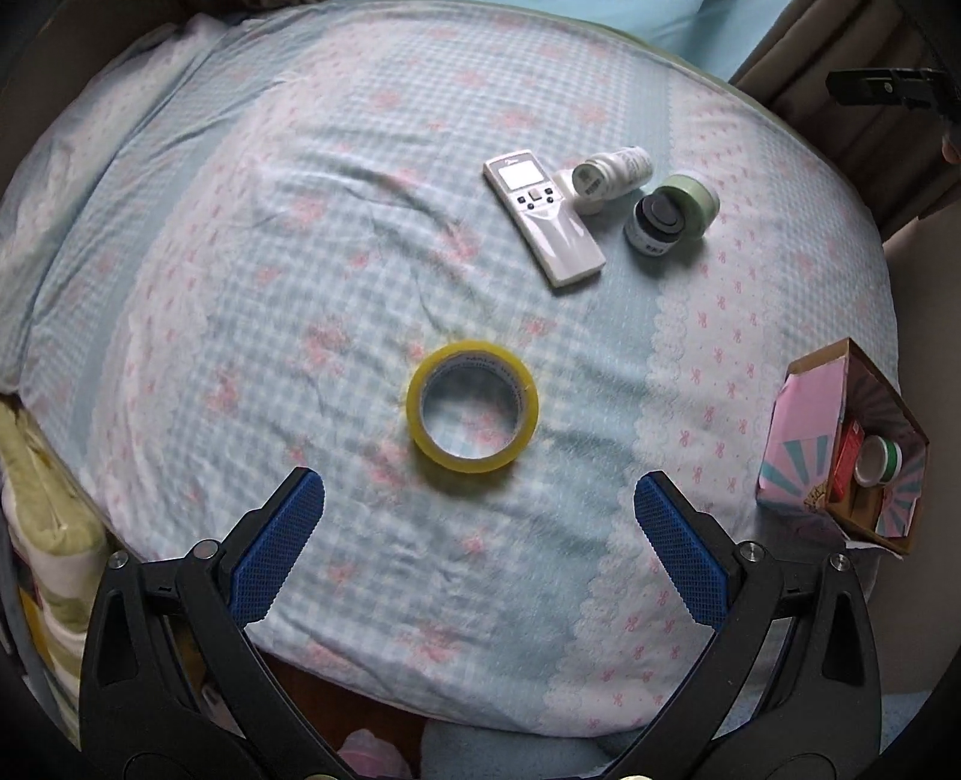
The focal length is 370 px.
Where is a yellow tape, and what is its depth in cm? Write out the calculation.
Location: (485, 356)
Endpoints: (406, 406), (538, 406)
Size in the image = 538 - 406 = 132 px
Physical size ~ 9.1 cm
Distance from the camera = focal length * physical size / size in the image = 370 * 9.1 / 132 = 25.5 cm
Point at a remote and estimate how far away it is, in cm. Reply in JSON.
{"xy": [569, 253], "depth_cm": 30.6}
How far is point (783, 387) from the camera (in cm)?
29.3
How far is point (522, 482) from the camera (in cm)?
26.9
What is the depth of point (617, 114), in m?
0.38
